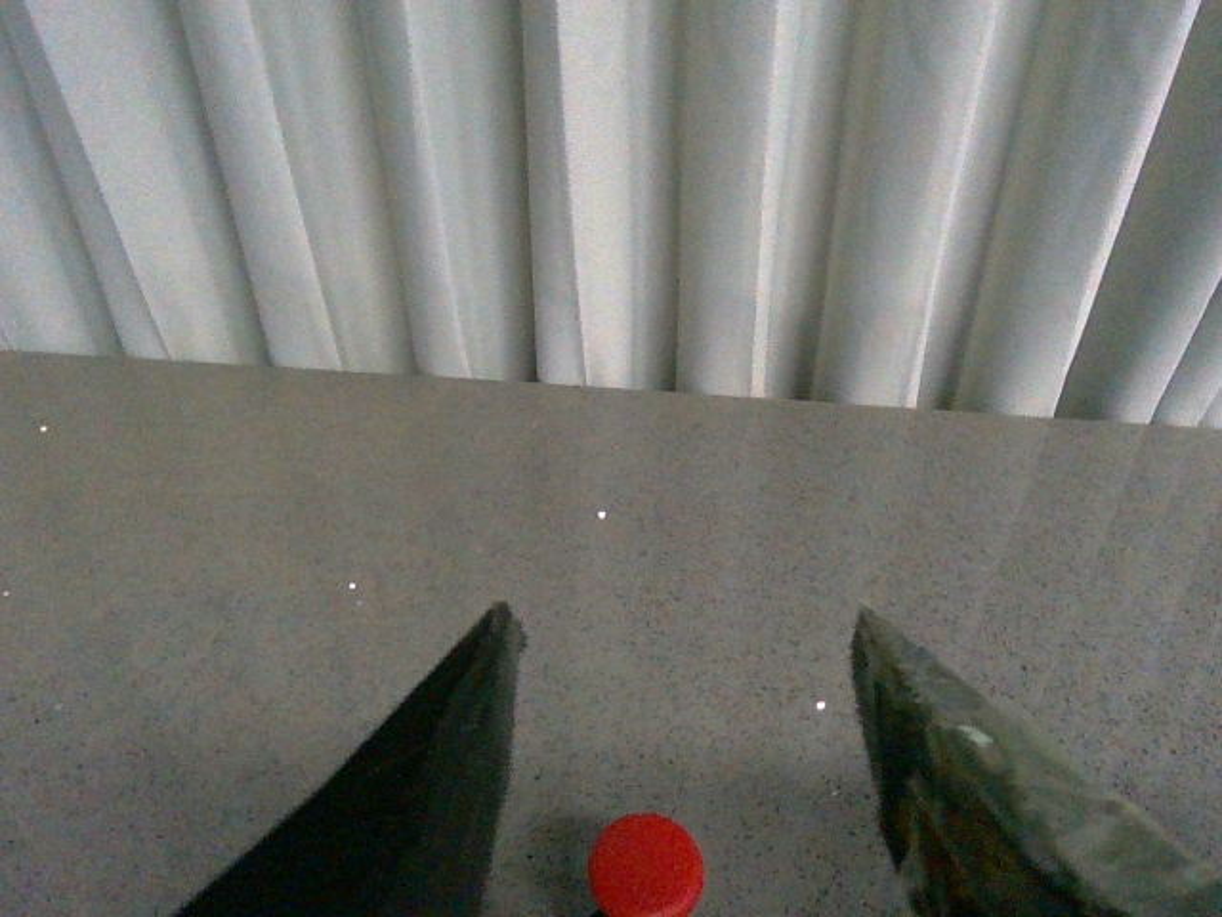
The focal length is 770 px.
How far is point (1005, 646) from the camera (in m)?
0.425
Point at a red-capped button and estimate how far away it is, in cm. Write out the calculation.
Location: (646, 864)
Opposite edges: (589, 864), (703, 864)
Size in pixels = 703 - 589 = 114 px
Actual size ≈ 3.7 cm
Depth = focal length * actual size / size in pixels = 770 * 3.7 / 114 = 25.0 cm
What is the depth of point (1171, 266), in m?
0.575
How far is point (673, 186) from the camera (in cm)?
62.1
